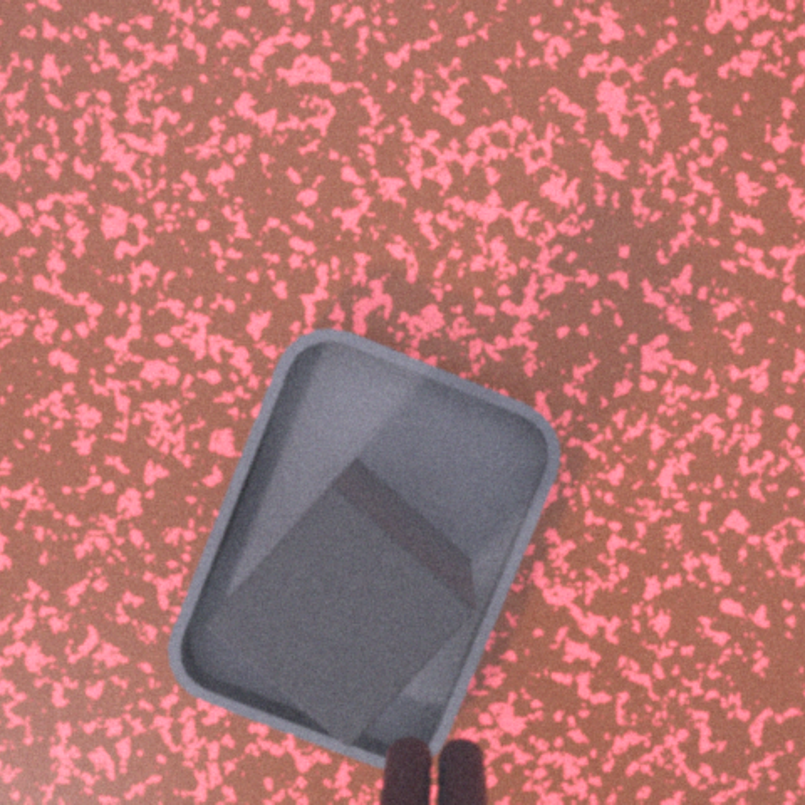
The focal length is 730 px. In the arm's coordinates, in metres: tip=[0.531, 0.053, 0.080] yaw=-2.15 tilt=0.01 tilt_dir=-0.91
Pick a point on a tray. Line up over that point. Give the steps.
Tray: at (418, 451)
Spot straight below the gripper: (440, 592)
Offset right in the image ≈ -0.010 m
Offset up in the image ≈ 0.033 m
Image right, in the arm's axes = (cos(yaw), sin(yaw)) = (cos(-2.15), sin(-2.15)) = (-0.547, -0.837)
Image up, in the arm's axes = (-sin(yaw), cos(yaw)) = (0.837, -0.547)
Move = offset right × image right + offset up × image up = -0.010 × (-0.547, -0.837) + 0.033 × (0.837, -0.547) = (0.033, -0.010) m
Target = tip + move = (0.531, 0.053) + (0.033, -0.010) = (0.564, 0.043) m
Length of the move = √(0.033² + (-0.010)²) = 0.034 m
Already lined up (within 0.02 m)? 0.034 ≥ 0.02, so no
